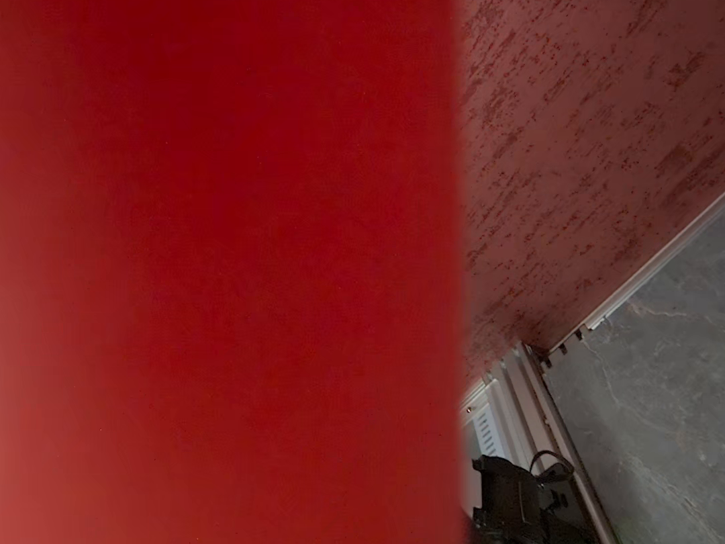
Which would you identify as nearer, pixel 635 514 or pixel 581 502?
pixel 635 514

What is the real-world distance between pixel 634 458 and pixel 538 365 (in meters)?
0.215

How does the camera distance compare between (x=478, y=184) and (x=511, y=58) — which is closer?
(x=511, y=58)

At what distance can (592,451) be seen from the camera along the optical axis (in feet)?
1.914

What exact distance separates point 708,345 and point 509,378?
0.278 m

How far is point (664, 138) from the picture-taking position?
638mm

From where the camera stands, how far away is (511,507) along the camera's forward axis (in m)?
0.493

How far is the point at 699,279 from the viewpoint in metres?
0.580

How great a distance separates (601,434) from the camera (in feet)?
1.916

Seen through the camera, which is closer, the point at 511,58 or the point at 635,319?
the point at 511,58

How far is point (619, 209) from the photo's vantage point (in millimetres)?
682

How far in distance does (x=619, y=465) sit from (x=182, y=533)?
57.8 centimetres

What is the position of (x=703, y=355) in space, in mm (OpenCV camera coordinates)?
(346, 81, 534)

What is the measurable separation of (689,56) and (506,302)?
357 mm

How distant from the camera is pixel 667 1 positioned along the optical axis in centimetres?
56.6

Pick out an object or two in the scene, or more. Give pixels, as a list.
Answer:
- paper [143, 221]

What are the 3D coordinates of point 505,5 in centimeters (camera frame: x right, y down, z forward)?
(16.2, -29.2, 56.0)

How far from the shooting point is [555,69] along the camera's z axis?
0.595m
